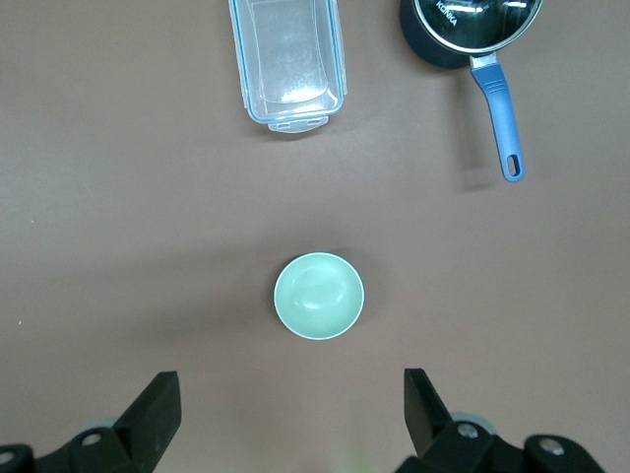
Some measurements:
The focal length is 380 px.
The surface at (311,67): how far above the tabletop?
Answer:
Its height is 2.0 inches.
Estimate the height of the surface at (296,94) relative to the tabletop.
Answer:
Its height is 2.3 inches.
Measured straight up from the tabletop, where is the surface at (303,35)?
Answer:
It's 1.8 inches up.
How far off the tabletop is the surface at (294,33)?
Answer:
It's 1.7 inches up.
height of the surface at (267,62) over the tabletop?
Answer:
It's 1.9 inches up.
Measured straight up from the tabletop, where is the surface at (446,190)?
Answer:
Its height is 0.0 inches.
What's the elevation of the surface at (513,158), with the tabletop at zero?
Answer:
It's 3.1 inches up.
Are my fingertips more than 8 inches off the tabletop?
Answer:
Yes.
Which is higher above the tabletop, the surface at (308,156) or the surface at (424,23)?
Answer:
The surface at (424,23) is higher.
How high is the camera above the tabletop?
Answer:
The camera is at 23.5 inches.
